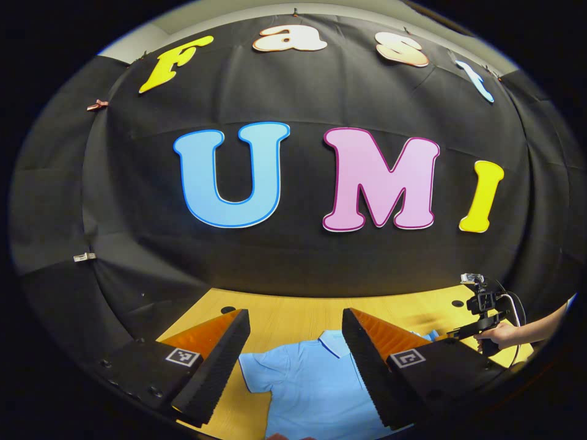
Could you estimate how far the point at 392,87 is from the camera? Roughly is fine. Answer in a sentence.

Along the camera's viewing axis, the point at 392,87 is 39 centimeters out.

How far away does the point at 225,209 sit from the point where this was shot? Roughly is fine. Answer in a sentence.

The camera is separated from the point at 225,209 by 51 centimeters.

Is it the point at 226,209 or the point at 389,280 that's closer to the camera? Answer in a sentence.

Of the point at 226,209 and the point at 389,280, the one in front from the camera's view is the point at 226,209.

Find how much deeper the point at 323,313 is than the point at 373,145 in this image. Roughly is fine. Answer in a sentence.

The front-to-back separation from the point at 373,145 back to the point at 323,313 is 13 centimeters.

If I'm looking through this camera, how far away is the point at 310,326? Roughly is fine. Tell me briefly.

The point at 310,326 sits 51 centimeters from the camera.

